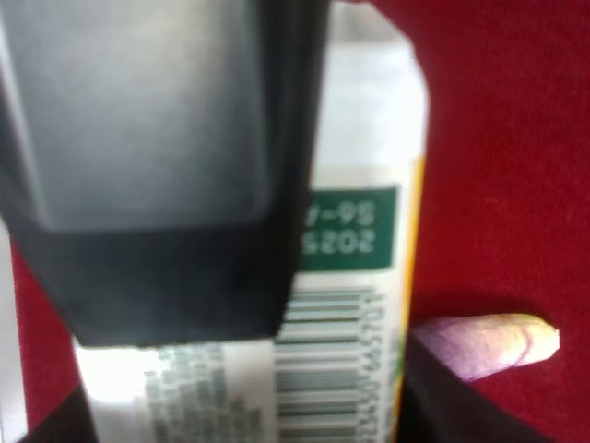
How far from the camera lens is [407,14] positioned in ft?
1.073

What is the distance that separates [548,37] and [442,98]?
0.237 feet

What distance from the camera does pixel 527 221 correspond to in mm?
313

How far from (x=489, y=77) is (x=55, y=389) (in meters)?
0.288

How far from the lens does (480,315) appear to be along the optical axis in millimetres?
300

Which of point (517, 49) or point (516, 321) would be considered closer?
point (516, 321)

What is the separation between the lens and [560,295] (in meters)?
0.307

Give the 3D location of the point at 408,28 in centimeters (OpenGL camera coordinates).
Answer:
(6.2, 11.7, -32.6)

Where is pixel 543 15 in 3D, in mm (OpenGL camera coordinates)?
(140, 125, -328)

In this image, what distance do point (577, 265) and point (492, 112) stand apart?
0.096m

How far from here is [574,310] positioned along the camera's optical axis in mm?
308

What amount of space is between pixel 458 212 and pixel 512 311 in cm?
5.9

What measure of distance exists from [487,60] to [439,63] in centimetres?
2.7

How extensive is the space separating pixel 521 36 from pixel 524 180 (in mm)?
84

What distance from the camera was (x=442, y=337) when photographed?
0.274 meters

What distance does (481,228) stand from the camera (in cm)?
30.9

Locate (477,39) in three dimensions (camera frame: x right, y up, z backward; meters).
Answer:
(0.101, 0.111, -0.325)

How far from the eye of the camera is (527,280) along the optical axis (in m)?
0.306

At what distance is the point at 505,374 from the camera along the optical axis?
11.85 inches
